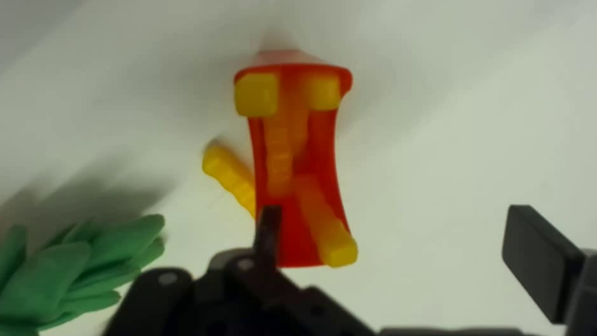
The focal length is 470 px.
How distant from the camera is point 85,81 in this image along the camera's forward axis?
0.673ft

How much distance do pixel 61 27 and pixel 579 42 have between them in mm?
234

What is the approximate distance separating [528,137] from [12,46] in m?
0.244

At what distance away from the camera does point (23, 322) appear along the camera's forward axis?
0.190 metres

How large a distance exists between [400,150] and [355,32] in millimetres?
63

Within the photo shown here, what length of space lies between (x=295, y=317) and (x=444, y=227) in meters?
0.183

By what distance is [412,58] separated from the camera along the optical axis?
21.6cm

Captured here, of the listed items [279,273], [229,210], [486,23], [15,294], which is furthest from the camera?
[229,210]

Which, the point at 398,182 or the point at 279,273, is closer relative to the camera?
the point at 279,273

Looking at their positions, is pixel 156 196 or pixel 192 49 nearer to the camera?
pixel 192 49

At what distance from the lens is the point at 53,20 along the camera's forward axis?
194mm

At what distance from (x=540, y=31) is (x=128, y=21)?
0.609ft

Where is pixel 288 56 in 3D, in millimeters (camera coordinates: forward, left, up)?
(200, 4, 48)

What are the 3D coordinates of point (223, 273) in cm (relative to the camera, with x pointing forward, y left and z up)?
(11.7, 1.9, -2.6)

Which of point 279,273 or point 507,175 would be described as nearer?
point 279,273

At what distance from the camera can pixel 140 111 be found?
212mm

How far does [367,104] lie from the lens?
0.222 m

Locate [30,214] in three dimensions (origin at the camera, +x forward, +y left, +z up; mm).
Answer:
(227, 130, -22)

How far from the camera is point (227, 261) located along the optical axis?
12.1 centimetres

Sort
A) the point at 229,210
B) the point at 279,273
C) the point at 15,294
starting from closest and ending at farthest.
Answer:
1. the point at 279,273
2. the point at 15,294
3. the point at 229,210

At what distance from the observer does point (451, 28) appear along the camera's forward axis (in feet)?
0.695

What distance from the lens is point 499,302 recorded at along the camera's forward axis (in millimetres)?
281

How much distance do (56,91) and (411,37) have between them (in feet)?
0.524
